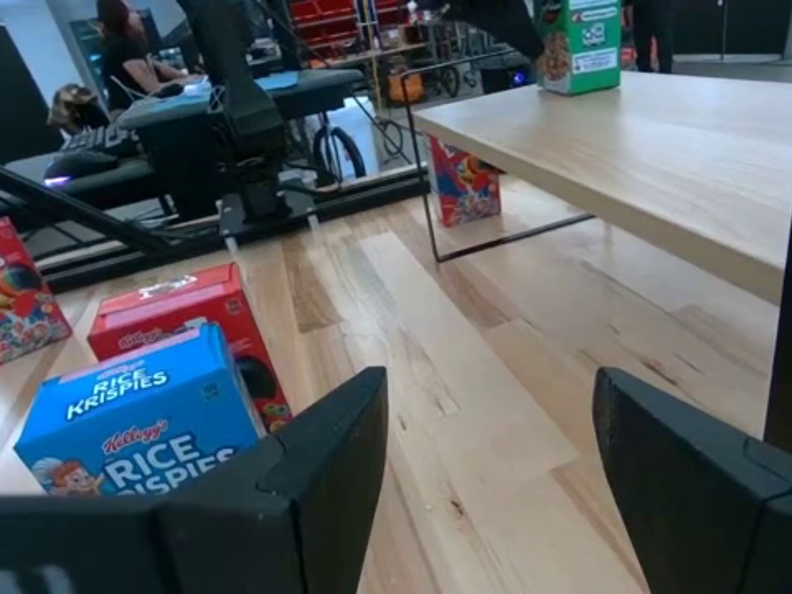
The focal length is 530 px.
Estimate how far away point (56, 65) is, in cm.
350.8
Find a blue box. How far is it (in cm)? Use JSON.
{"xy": [137, 421], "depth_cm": 20.4}
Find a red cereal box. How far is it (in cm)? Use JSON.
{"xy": [464, 179], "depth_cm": 61.8}
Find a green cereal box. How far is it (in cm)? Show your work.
Pixel: (578, 23)
Edge pixels: (545, 47), (619, 47)
Size in the image = 619 - 545 = 74 px
Real size ~ 5.9 cm
Distance from the camera = focal length * real size / size in the image = 530 * 5.9 / 74 = 42.3 cm
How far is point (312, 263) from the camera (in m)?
0.571
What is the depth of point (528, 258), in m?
0.507
